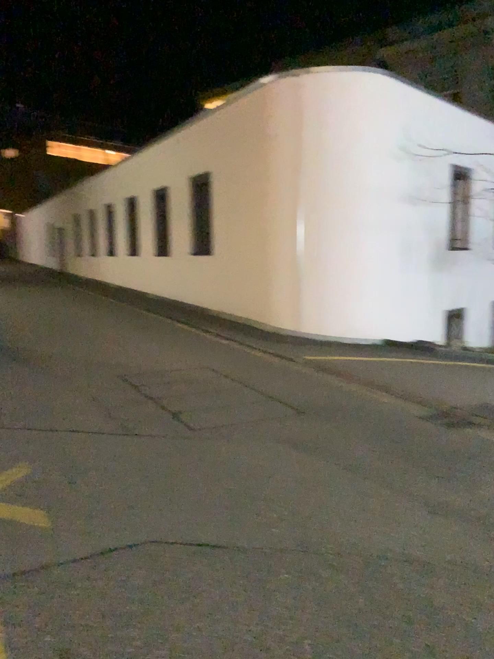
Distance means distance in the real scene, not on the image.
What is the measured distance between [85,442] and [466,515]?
2.74 m

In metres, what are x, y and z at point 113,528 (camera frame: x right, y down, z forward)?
(-0.73, 1.13, 3.02)

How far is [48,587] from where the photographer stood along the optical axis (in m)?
2.49

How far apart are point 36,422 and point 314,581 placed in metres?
2.96

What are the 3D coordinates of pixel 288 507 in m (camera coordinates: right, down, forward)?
(0.25, 1.12, 3.31)

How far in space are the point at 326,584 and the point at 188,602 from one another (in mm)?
653

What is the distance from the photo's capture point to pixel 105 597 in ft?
7.98

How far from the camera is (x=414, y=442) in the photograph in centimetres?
444

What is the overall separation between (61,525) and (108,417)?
183 centimetres

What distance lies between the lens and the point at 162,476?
3686mm

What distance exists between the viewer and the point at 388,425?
4.88 metres

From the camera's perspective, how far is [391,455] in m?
4.17

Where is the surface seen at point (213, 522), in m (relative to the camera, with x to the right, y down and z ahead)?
(-0.18, 1.13, 3.10)

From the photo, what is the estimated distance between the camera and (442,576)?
266 centimetres

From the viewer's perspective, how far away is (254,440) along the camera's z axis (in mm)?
4434

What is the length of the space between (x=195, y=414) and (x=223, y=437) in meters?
0.61

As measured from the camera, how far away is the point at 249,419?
493 centimetres
